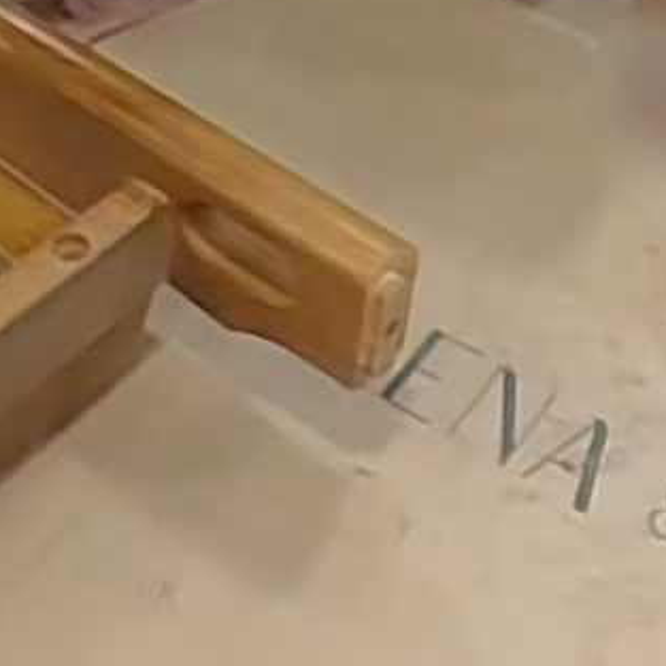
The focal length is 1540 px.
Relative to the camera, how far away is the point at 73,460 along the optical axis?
0.635 meters

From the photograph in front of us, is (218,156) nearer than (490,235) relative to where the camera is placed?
Yes

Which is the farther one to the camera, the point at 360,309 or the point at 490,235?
the point at 490,235

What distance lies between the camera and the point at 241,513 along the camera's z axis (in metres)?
0.623

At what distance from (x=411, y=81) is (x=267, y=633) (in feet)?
1.092

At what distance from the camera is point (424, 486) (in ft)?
2.060

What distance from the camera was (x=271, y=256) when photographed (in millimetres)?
593

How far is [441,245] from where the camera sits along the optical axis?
710mm

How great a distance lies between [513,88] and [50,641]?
1.269ft

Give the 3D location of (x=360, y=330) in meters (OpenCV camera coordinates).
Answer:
(0.010, -0.001, 0.570)

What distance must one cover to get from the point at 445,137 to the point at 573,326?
0.479ft

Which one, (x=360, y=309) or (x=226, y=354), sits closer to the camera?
(x=360, y=309)

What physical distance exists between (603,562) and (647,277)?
15.2cm

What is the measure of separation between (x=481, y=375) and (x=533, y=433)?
37 mm

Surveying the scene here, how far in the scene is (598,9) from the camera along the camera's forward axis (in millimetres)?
822

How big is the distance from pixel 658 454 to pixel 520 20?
294 millimetres

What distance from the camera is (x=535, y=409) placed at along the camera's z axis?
0.656m

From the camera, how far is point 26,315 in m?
0.589

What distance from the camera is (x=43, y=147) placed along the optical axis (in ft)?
2.094

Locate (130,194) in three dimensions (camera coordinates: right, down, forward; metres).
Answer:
(-0.079, -0.055, 0.610)

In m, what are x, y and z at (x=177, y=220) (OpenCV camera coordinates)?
(-0.061, -0.045, 0.613)
